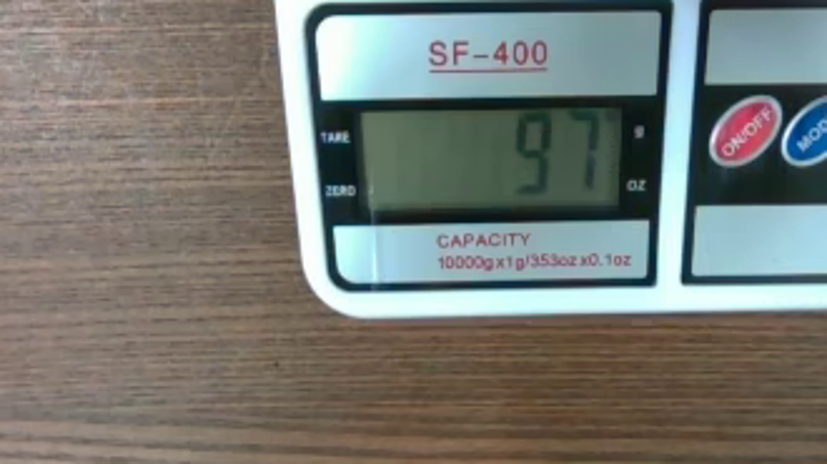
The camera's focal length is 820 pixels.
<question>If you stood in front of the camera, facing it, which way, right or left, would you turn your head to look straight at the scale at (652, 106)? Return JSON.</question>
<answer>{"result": "left"}</answer>
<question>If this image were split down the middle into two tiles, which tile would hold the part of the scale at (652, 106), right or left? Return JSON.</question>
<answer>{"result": "right"}</answer>
